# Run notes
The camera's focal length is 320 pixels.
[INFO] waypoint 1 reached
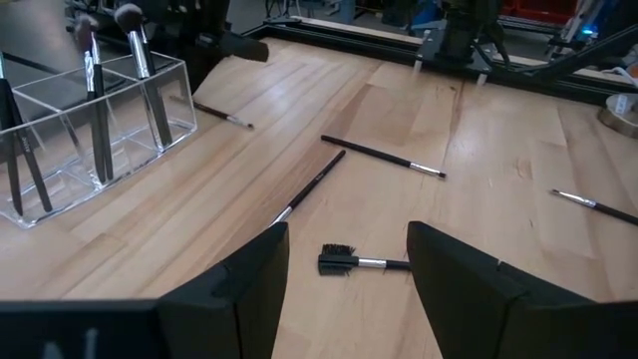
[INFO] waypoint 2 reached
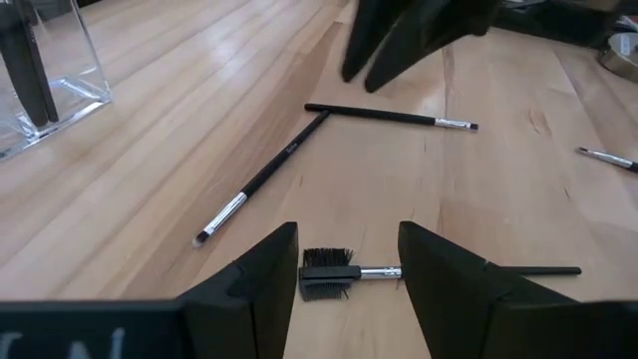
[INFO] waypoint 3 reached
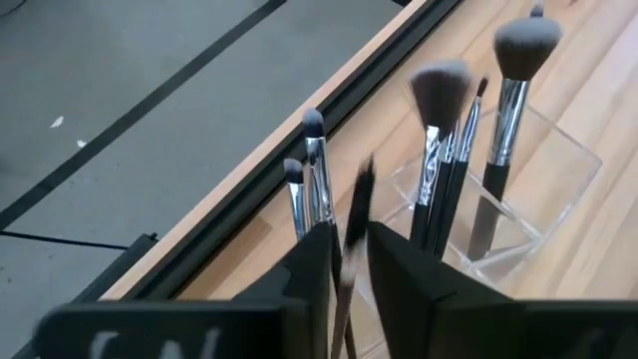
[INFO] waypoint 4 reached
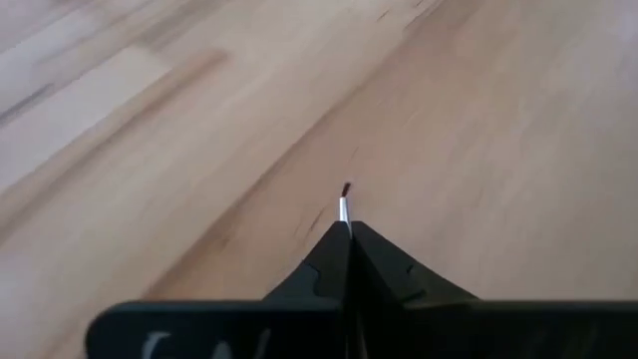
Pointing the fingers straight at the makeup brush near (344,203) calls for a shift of 0.1 centimetres left and 0.4 centimetres up.
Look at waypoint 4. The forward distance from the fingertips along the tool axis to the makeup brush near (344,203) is 2.1 centimetres.
